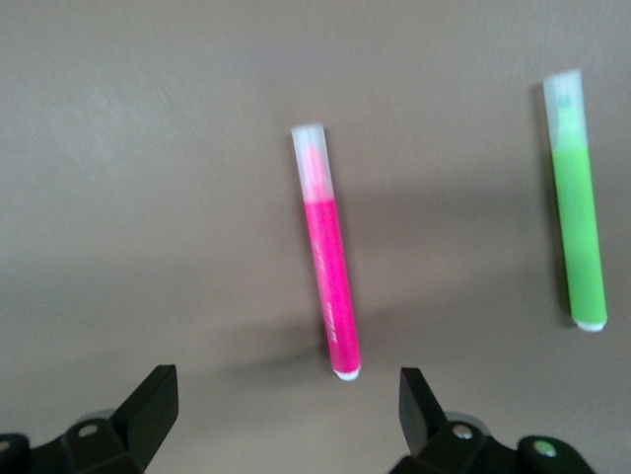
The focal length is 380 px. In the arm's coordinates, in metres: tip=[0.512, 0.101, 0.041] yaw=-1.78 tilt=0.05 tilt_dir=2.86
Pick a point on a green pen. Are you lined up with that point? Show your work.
Green pen: at (562, 88)
Spot straight below the gripper: (297, 333)
Offset right in the image ≈ 0.130 m
Offset up in the image ≈ 0.126 m
Image right, in the arm's axes = (cos(yaw), sin(yaw)) = (cos(-1.78), sin(-1.78)) = (-0.208, -0.978)
Image up, in the arm's axes = (-sin(yaw), cos(yaw)) = (0.978, -0.208)
Move = offset right × image right + offset up × image up = 0.130 × (-0.208, -0.978) + 0.126 × (0.978, -0.208) = (0.096, -0.153) m
New position = tip + move = (0.512, 0.101) + (0.096, -0.153) = (0.608, -0.052) m
Distance to move = √(0.096² + (-0.153)²) = 0.181 m
Lined up (within 0.02 m)? 0.181 ≥ 0.02, so no
